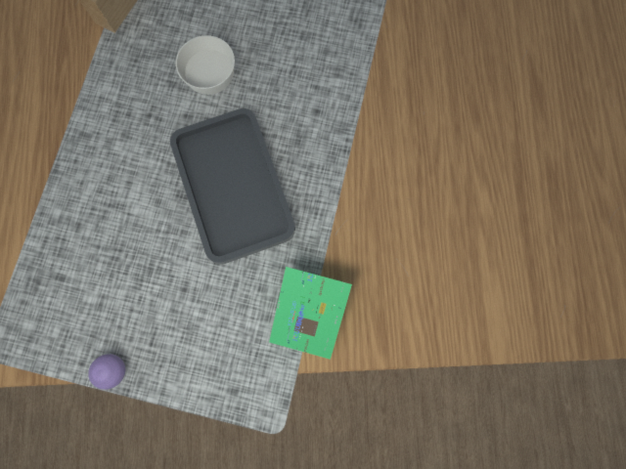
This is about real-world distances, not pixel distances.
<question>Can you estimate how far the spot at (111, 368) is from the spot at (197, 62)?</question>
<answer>35.4 cm</answer>
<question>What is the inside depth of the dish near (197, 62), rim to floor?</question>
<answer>2.0 cm</answer>
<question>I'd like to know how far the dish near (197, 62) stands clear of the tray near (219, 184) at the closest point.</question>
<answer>3.1 cm</answer>
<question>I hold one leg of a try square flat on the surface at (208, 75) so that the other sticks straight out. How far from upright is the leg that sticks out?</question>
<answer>0 degrees</answer>
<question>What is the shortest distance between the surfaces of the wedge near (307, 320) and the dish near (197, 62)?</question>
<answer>22.4 cm</answer>
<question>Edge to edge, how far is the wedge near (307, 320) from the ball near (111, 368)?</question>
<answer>14.6 cm</answer>
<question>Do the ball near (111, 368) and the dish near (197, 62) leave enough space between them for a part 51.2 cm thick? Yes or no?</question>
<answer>No</answer>
